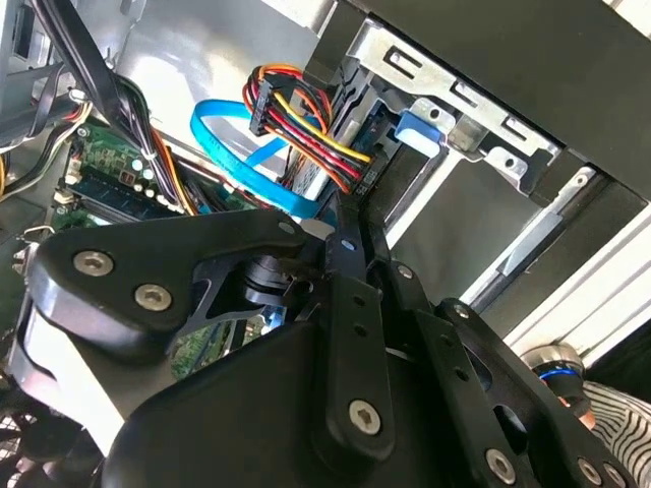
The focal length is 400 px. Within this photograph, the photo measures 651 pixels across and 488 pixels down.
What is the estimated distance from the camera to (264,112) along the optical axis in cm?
15.4

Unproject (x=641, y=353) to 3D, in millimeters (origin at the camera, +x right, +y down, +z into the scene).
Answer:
(486, 172, 609)

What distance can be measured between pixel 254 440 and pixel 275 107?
12.4cm

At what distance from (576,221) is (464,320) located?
0.069 meters

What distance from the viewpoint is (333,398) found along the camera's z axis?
68 mm

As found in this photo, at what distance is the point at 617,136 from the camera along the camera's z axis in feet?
0.437

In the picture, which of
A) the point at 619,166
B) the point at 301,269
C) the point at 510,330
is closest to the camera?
the point at 301,269

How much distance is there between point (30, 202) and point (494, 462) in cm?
38.0

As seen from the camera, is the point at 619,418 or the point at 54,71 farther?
the point at 619,418

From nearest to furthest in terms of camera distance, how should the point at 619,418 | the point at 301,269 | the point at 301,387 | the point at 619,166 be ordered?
1. the point at 301,387
2. the point at 301,269
3. the point at 619,166
4. the point at 619,418

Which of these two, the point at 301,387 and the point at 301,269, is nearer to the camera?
the point at 301,387

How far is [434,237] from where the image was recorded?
268 mm

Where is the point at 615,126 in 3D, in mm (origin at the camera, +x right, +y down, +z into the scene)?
(96, -38, 132)

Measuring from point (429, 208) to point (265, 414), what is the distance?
0.248m

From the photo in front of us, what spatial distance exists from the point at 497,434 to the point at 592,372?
73.9 centimetres

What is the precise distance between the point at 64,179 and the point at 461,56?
0.931ft

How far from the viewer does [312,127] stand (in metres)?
0.154

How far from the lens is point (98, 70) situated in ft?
0.567

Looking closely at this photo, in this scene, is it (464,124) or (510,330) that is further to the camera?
(510,330)

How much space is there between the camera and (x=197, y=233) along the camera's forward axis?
96 mm

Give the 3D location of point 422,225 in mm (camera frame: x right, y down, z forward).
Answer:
(72, -12, 293)

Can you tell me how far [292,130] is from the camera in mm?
156

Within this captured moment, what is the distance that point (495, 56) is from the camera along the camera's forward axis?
121 millimetres
